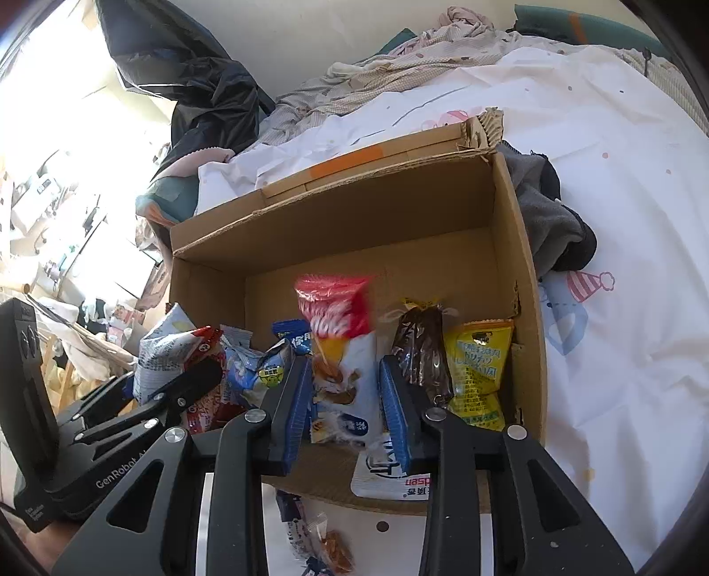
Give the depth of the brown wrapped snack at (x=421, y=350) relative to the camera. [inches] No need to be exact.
Depth: 7 inches.

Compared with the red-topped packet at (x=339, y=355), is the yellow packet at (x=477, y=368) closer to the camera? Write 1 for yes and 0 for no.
0

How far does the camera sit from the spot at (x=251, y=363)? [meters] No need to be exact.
That's 0.22 meters.

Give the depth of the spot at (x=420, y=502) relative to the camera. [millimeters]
The depth is 110 millimeters.

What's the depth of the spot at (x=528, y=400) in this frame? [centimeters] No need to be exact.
I'd say 11 centimeters.

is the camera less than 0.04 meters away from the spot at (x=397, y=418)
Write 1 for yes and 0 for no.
0

